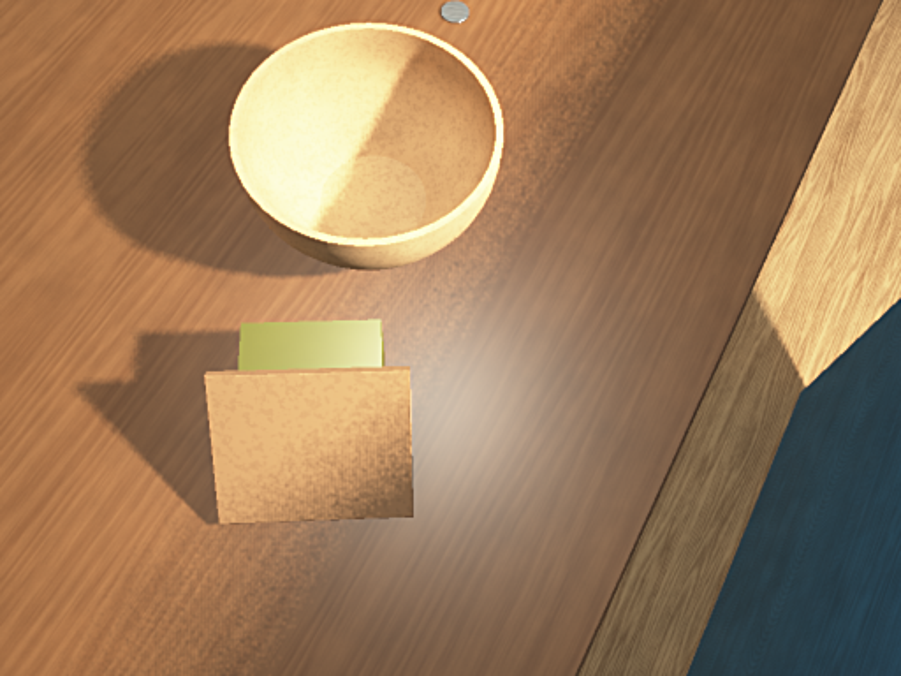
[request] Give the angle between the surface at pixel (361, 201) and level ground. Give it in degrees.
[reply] 0
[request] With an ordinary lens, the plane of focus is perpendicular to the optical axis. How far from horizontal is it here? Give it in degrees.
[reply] 25
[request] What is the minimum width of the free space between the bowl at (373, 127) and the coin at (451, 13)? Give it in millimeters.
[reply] 106
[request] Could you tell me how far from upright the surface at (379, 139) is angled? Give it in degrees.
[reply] 53
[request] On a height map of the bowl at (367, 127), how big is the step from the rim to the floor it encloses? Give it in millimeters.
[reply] 80
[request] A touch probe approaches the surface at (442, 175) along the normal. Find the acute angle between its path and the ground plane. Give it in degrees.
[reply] 50
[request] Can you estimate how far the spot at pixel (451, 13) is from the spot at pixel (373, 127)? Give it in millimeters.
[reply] 135
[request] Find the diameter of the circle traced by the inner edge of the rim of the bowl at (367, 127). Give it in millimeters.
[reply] 159
